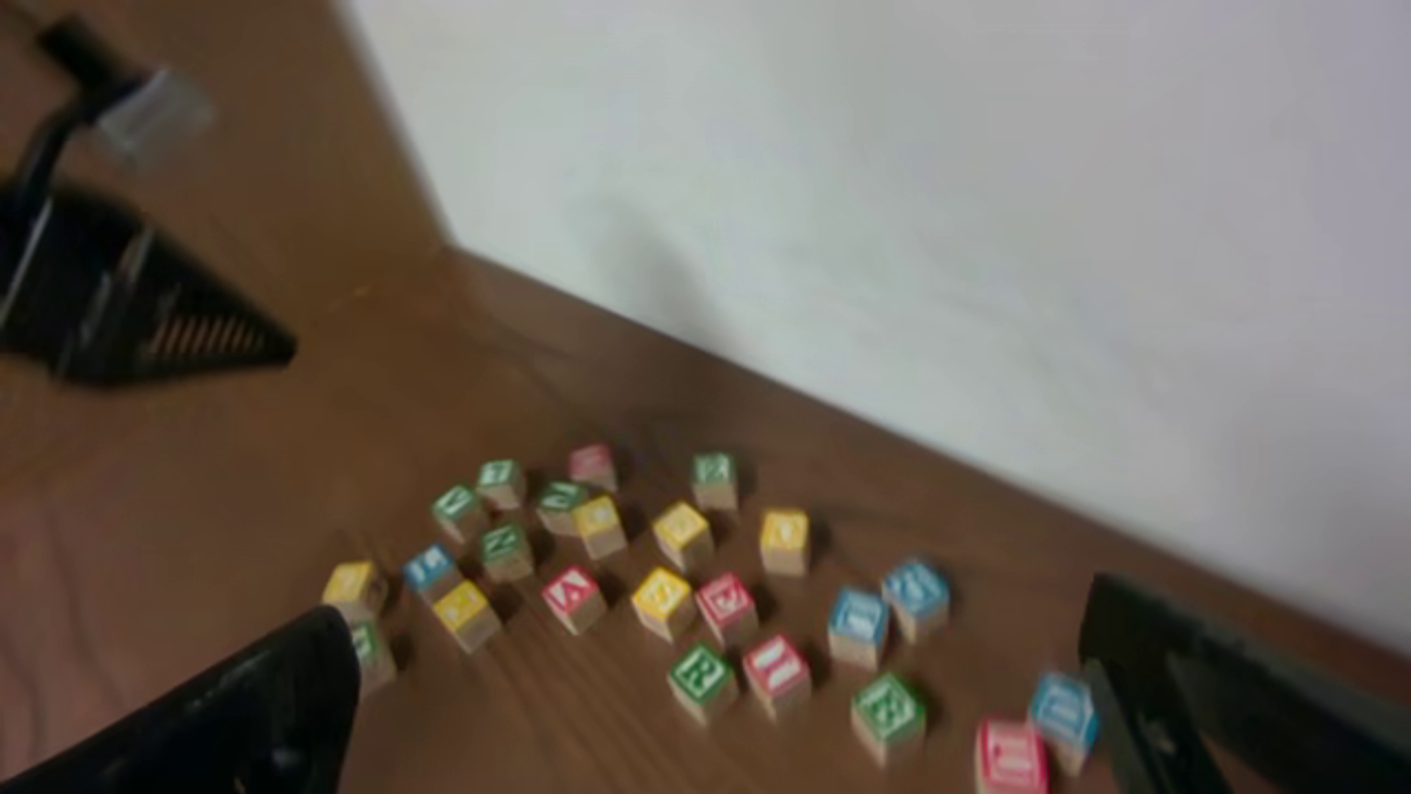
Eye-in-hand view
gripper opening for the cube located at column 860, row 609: 3 centimetres
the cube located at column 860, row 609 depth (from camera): 44 centimetres
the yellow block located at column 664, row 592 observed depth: 48 centimetres
